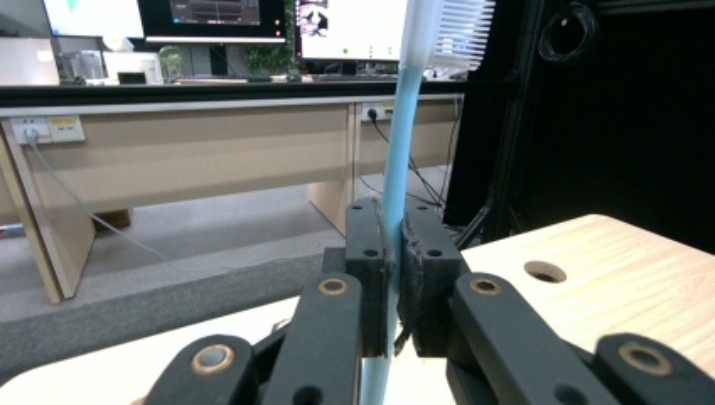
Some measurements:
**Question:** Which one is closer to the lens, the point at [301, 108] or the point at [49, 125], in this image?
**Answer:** The point at [49, 125].

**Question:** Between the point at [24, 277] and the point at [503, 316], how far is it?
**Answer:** Approx. 1.96 metres.

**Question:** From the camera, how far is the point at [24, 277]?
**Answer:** Approx. 1.45 metres.

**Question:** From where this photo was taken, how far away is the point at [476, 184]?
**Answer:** Approx. 1.51 metres.

